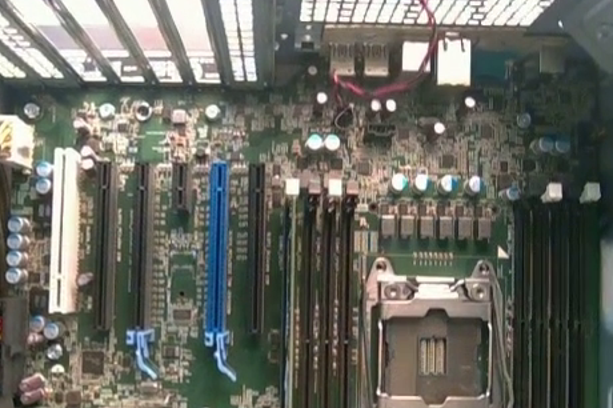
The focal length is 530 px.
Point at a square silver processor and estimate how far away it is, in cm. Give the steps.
Pixel: (431, 380)
Edges: (362, 353), (502, 355)
Apparent span = √((502 − 362)² + (355 − 353)²) = 140 px
Actual span ≈ 7.5 cm
Distance from the camera = focal length × actual span ÷ apparent span = 530 × 7.5 ÷ 140 = 28.4 cm
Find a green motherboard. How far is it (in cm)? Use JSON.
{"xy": [217, 340], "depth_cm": 27.2}
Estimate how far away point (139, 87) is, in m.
0.289
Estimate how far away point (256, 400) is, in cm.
28.2
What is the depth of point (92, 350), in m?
0.283
